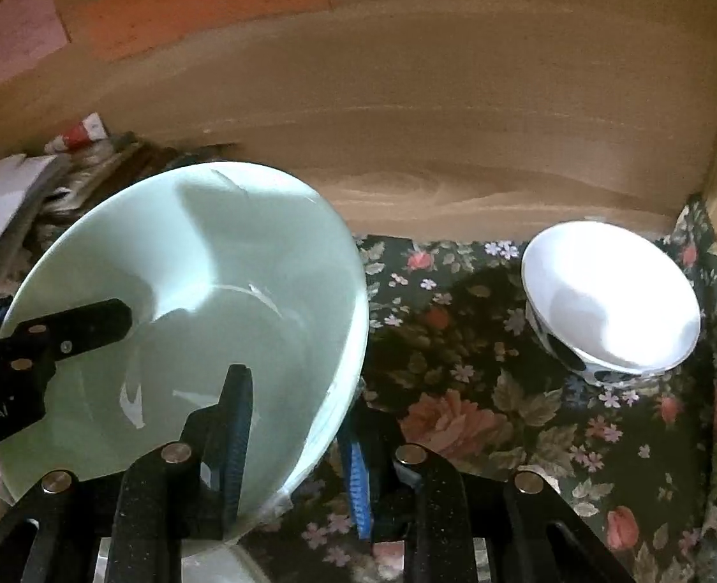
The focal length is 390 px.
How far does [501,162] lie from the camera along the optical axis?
287mm

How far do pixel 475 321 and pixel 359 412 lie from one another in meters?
0.20

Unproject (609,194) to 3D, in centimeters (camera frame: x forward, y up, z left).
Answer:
(28.1, 7.8, -21.9)

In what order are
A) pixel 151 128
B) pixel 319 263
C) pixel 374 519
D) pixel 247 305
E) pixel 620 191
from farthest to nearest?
pixel 151 128 > pixel 620 191 > pixel 247 305 > pixel 319 263 > pixel 374 519

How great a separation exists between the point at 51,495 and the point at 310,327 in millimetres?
101

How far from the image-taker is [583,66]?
0.21 m

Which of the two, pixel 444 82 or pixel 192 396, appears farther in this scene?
pixel 444 82

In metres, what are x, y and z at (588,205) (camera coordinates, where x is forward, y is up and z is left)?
(0.293, 0.071, -0.202)

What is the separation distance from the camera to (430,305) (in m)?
0.30

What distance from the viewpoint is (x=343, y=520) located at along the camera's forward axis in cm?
19.2

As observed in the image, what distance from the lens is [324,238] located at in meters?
0.13

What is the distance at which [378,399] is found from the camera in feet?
0.80

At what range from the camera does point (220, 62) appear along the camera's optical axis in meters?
0.25

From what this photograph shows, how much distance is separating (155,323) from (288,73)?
0.677 ft

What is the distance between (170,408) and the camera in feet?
0.46

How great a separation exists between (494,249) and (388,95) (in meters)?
0.16

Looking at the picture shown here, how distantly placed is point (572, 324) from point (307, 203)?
0.24m

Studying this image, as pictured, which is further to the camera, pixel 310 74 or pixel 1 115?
pixel 1 115

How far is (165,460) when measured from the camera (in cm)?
7.0

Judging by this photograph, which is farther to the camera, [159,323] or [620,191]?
[620,191]

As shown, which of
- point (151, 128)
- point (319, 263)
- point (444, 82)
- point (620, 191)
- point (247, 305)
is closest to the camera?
point (319, 263)

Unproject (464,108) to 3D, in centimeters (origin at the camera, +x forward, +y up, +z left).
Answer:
(26.0, 13.1, -8.2)

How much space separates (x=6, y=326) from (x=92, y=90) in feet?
0.92
